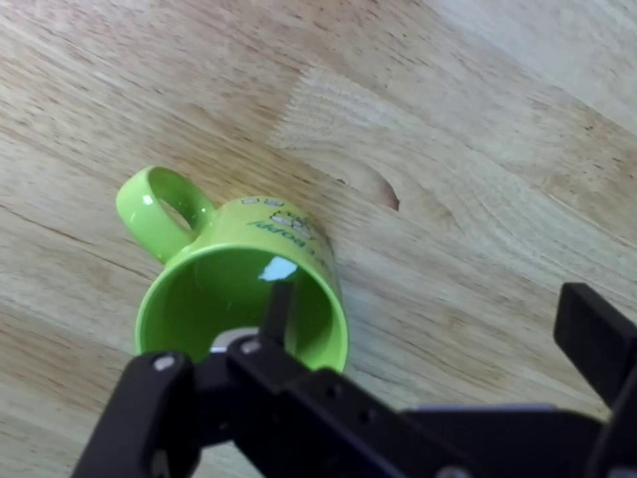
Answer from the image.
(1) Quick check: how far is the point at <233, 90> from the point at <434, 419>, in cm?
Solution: I get 21.4 cm.
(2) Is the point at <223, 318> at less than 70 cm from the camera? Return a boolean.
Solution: True
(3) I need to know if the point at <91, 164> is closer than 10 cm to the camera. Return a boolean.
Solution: False
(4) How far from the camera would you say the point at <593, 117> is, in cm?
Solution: Maybe 27.1 cm.
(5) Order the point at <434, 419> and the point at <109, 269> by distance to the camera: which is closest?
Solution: The point at <434, 419> sits closer.
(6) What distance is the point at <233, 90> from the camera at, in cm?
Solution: I'd say 26.0 cm.
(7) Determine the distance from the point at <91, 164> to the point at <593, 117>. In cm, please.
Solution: Close to 28.0 cm.
